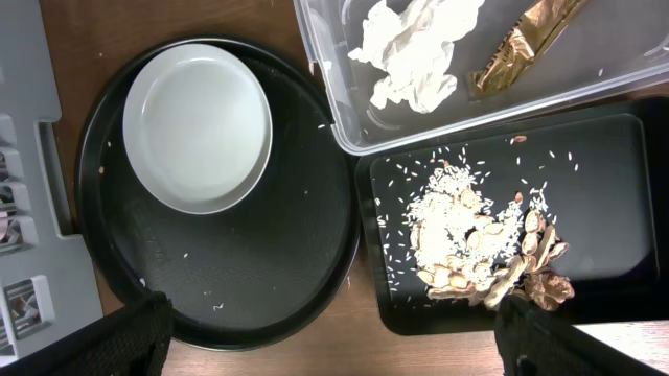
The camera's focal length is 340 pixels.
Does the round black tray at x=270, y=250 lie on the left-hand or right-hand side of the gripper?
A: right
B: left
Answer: B: left
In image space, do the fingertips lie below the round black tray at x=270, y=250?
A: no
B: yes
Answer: B: yes
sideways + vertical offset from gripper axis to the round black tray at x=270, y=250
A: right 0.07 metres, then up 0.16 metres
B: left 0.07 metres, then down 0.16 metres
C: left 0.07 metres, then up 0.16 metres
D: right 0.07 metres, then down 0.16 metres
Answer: B: left 0.07 metres, then down 0.16 metres
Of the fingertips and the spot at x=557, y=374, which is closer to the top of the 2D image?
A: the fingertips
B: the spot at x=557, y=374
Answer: A: the fingertips
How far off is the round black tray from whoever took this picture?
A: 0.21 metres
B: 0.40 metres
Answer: B: 0.40 metres
